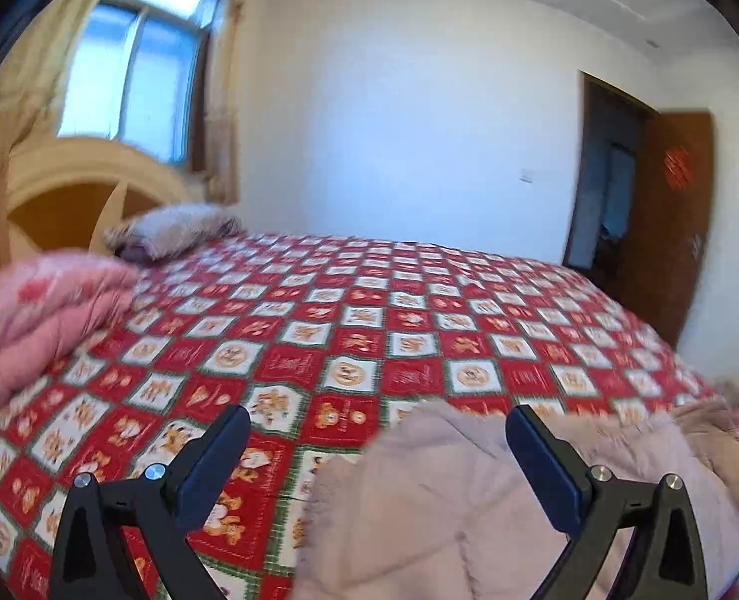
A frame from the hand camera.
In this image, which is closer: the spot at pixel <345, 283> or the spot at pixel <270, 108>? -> The spot at pixel <345, 283>
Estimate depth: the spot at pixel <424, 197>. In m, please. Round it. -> Approximately 2.0 metres
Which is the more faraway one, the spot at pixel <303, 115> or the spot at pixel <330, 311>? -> The spot at pixel <303, 115>
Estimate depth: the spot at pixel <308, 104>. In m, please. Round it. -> Approximately 1.8 metres
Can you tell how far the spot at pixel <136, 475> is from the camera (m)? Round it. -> Approximately 0.2 metres
